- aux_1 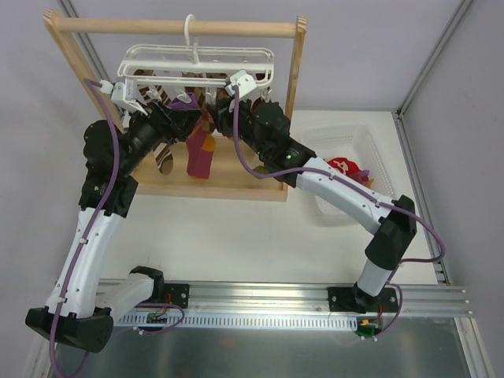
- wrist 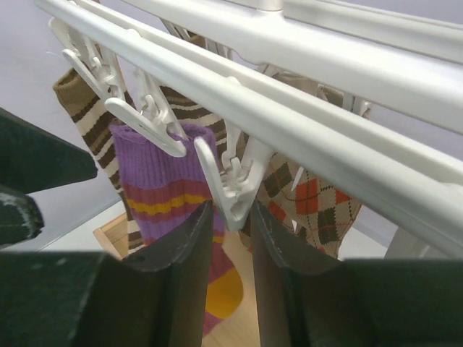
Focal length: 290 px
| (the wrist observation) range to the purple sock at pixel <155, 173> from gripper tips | 6 cm |
